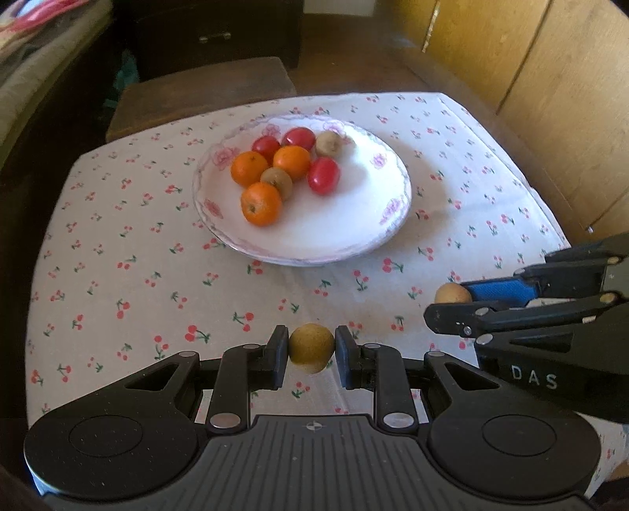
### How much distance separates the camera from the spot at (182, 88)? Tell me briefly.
Somewhere near 14.0 inches.

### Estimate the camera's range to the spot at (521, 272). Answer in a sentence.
It's about 5.4 inches away.

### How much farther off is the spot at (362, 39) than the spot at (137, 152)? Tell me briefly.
About 30.9 inches further away.

